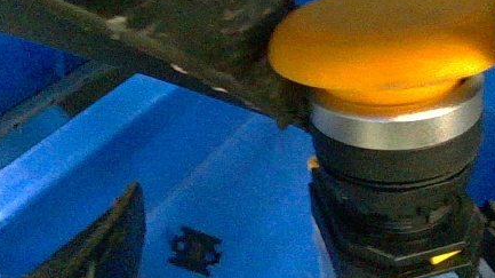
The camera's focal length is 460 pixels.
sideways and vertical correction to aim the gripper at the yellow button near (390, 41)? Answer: right by 8 mm; up by 47 mm
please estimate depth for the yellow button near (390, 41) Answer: 62 mm
